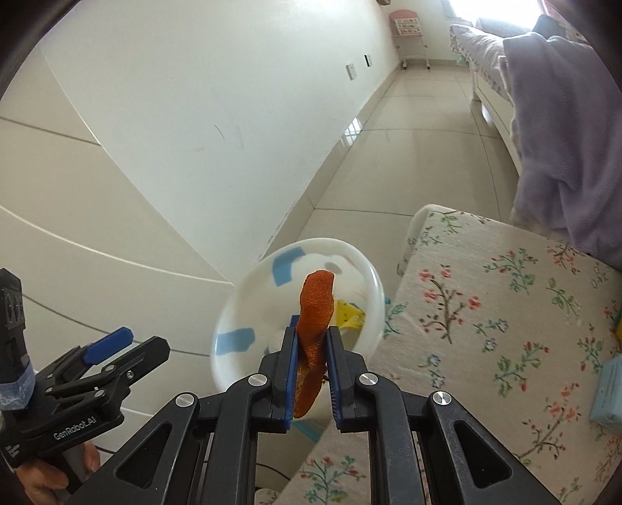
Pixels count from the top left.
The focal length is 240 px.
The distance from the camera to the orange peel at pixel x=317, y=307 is 4.4 in.
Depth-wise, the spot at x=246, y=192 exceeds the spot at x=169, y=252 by 9.4 in.
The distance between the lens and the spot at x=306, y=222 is 29.3 in.
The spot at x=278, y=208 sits 25.0 in from the camera.
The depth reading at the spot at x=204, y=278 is 13.8 in.
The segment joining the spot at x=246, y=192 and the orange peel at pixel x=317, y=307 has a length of 19.2 in.
